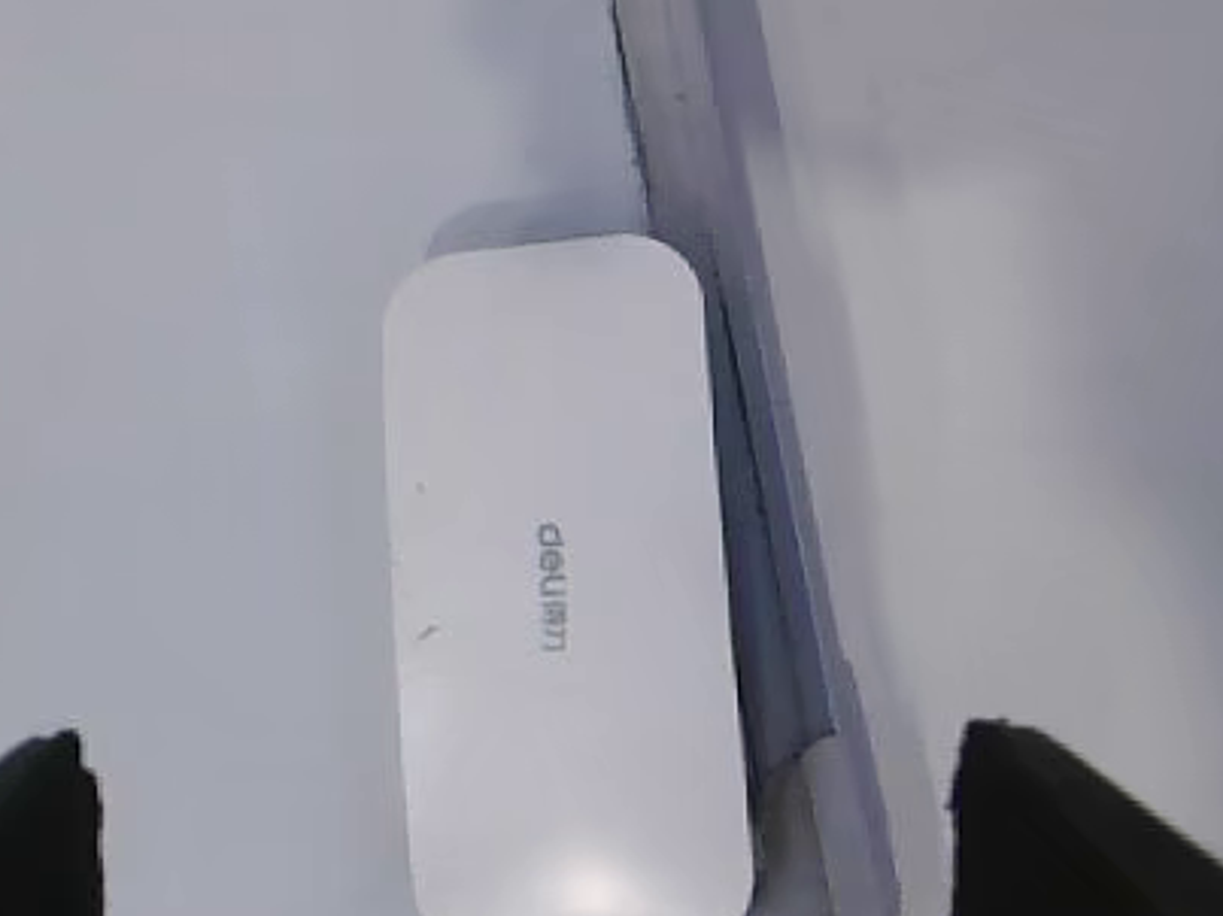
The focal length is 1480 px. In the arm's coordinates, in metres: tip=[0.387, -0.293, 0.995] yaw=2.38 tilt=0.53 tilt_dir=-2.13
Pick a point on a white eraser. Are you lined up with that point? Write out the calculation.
White eraser: at (553, 599)
Spot straight below the gripper: (598, 727)
Offset right in the image: about -0.008 m
Offset up in the image: about 0.023 m
Image right, in the arm's axes = (cos(yaw), sin(yaw)) = (cos(2.38), sin(2.38)) = (-0.724, 0.690)
Image up, in the arm's axes = (-sin(yaw), cos(yaw)) = (-0.690, -0.724)
Move = offset right * image right + offset up * image up = -0.008 * (-0.724, 0.690) + 0.023 * (-0.690, -0.724) = (-0.010, -0.022) m
New position = tip + move = (0.387, -0.293) + (-0.010, -0.022) = (0.377, -0.315) m
Length of the move = sqrt((-0.010)^2 + (-0.022)^2) = 0.024 m
Lined up (within 0.02 m)? 0.024 >= 0.02, so no
